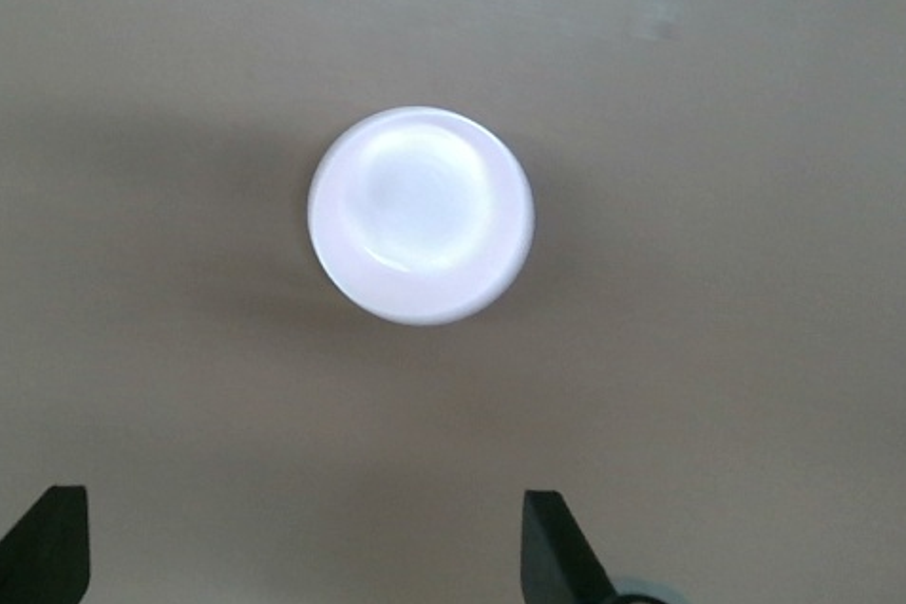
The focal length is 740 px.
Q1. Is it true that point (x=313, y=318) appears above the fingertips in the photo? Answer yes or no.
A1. Yes

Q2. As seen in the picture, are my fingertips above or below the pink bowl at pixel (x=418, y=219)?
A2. Below

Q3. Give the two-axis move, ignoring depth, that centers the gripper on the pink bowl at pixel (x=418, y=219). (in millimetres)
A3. 48mm to the right, 41mm up

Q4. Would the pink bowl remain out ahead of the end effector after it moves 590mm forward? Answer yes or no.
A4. No

